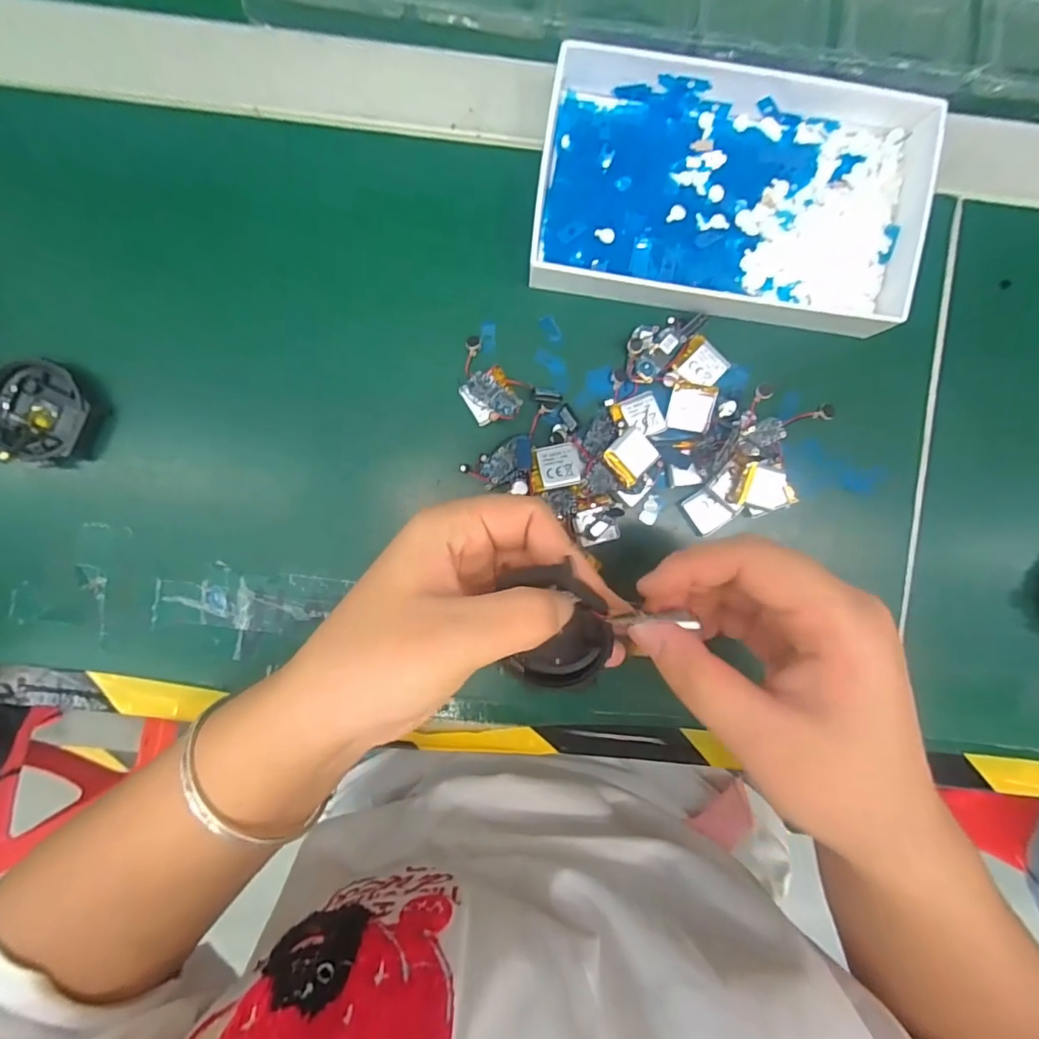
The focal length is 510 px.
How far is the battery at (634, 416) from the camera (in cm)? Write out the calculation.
Edge pixels: (613, 419), (658, 404)
True span ≈ 2.3 cm
Span in the image = √((658 - 613)² + (419 - 404)²) = 47 px
Depth = focal length · true span / span in the image = 510 · 2.3 / 47 = 25.0 cm
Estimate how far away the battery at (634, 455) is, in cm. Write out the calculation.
Edge pixels: (649, 439), (613, 475)
True span ≈ 2.4 cm
Span in the image = √((649 - 613)² + (475 - 439)²) = 51 px
Depth = focal length · true span / span in the image = 510 · 2.4 / 51 = 24.0 cm
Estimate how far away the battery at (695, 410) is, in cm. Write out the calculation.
Edge pixels: (666, 410), (714, 410)
True span ≈ 2.3 cm
Span in the image = 714 - 666 = 48 px
Depth = focal length · true span / span in the image = 510 · 2.3 / 48 = 24.4 cm
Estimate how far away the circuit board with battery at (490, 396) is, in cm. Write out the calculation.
Edge pixels: (479, 370), (510, 420)
True span ≈ 2.8 cm
Span in the image = √((510 - 479)² + (420 - 370)²) = 59 px
Depth = focal length · true span / span in the image = 510 · 2.8 / 59 = 24.2 cm
